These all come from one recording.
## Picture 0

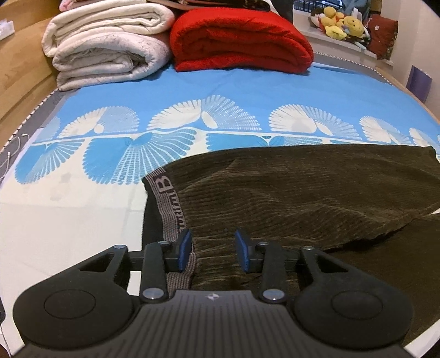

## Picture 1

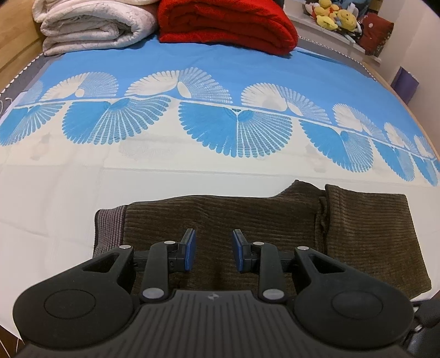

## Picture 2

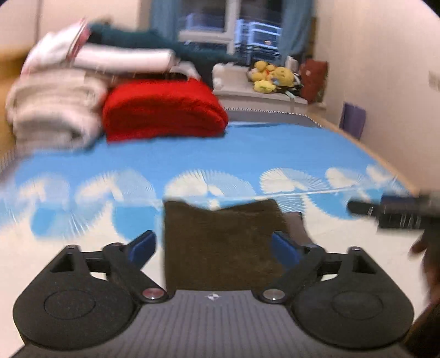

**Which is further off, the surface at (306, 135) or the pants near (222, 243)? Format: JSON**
{"answer": "surface at (306, 135)"}

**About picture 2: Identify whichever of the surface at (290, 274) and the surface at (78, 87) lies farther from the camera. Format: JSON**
{"answer": "surface at (78, 87)"}

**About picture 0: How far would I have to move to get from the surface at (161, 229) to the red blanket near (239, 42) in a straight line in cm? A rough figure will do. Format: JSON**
{"answer_cm": 69}

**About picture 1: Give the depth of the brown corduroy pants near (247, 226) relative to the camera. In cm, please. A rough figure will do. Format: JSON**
{"answer_cm": 28}

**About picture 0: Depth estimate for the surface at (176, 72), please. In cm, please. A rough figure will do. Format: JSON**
{"answer_cm": 70}

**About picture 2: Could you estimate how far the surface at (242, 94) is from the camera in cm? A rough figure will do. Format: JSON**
{"answer_cm": 134}

